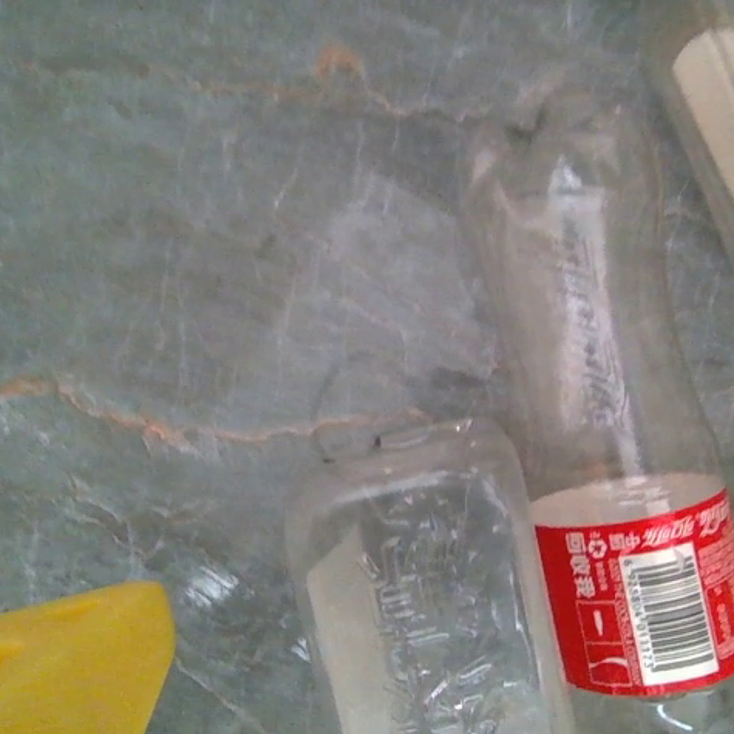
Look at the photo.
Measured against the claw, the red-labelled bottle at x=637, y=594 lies right.
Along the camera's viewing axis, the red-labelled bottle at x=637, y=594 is 157 mm out.
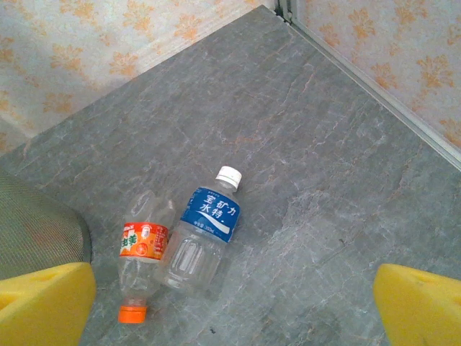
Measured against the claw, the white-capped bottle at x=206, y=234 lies left.
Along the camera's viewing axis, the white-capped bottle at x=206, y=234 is 323 mm out.
